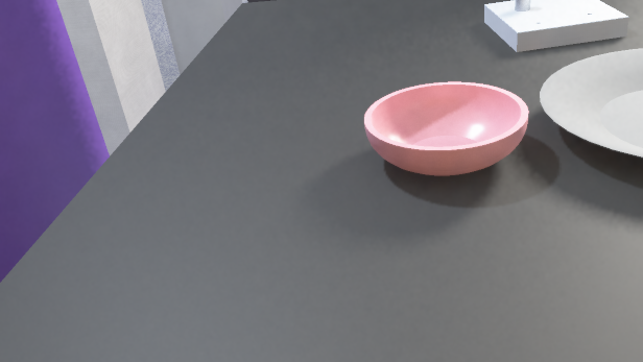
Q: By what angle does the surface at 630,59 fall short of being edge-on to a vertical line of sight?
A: 66 deg
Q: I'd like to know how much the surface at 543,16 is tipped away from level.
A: 0 deg
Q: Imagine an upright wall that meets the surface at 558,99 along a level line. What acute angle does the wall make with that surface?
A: 66 deg
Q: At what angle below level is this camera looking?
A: 29 deg
